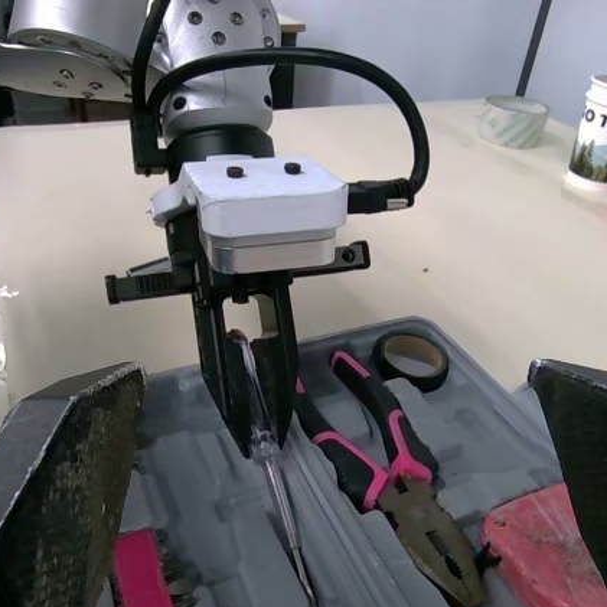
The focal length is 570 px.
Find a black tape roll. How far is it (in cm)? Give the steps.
Pixel: (404, 353)
Opposite edges: (374, 348), (448, 372)
Size in pixels = sqrt((448 - 374)^2 + (372 - 348)^2) = 78 px
Real size: about 4.3 cm
Distance from the camera = focal length * real size / size in pixels = 570 * 4.3 / 78 = 31.4 cm
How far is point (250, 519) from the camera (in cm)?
23.1
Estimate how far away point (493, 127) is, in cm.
68.8
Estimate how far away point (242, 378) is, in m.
0.24
